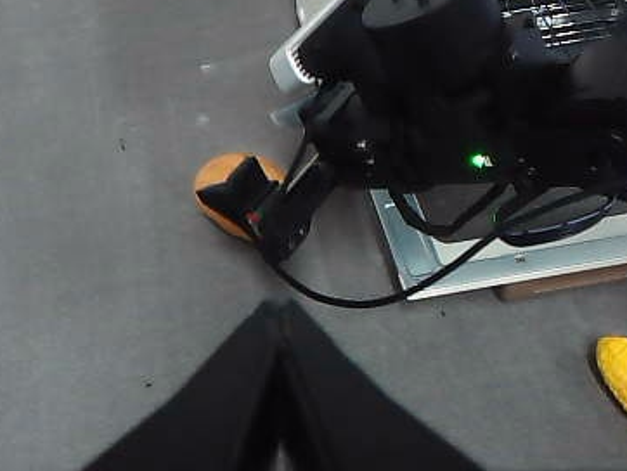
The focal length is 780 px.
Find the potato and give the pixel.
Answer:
[217,172]

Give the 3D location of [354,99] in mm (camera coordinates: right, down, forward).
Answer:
(22, -73, 416)

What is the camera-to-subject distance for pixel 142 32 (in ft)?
2.631

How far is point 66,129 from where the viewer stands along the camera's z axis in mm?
715

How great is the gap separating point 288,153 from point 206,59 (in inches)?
6.12

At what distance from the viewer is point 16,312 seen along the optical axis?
59.4cm

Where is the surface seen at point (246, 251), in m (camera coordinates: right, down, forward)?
(-0.053, 0.013, 0.625)

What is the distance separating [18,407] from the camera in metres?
0.547

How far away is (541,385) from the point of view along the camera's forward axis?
1.806ft

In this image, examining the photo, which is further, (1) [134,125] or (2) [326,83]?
(1) [134,125]

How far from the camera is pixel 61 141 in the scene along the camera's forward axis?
2.316 feet

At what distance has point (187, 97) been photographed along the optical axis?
2.418ft

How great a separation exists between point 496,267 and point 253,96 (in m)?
0.303

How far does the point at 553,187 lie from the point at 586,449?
0.215 metres

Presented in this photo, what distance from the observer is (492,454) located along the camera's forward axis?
523 millimetres

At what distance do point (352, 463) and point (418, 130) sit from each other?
32.8 cm

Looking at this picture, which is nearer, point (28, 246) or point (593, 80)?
point (593, 80)

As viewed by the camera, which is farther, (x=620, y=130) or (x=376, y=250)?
(x=376, y=250)
